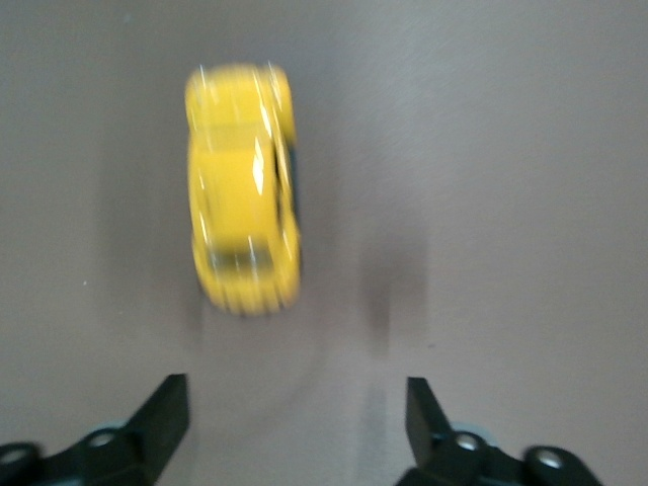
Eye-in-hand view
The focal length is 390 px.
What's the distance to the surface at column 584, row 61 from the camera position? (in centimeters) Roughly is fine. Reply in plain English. Approximately 19 cm.
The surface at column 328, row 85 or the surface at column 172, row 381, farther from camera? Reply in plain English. I'd go with the surface at column 328, row 85.
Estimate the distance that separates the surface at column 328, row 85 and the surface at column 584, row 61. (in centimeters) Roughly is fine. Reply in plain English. Roughly 12 cm.
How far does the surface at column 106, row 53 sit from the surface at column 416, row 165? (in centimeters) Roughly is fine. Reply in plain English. Roughly 16 cm.
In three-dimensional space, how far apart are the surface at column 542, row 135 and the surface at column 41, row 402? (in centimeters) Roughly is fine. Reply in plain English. Estimated: 27 cm.
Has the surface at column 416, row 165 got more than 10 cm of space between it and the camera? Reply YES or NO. YES.
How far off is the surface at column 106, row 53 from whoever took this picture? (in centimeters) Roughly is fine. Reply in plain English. 19 cm.
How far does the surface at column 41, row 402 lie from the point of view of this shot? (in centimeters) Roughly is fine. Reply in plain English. The camera is 19 cm from the surface at column 41, row 402.
